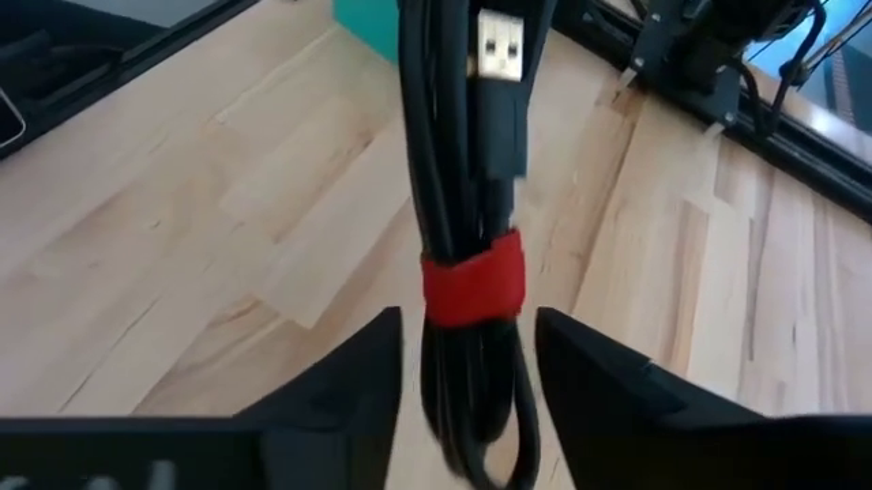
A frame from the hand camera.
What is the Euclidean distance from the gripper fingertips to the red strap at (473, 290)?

2.4 centimetres

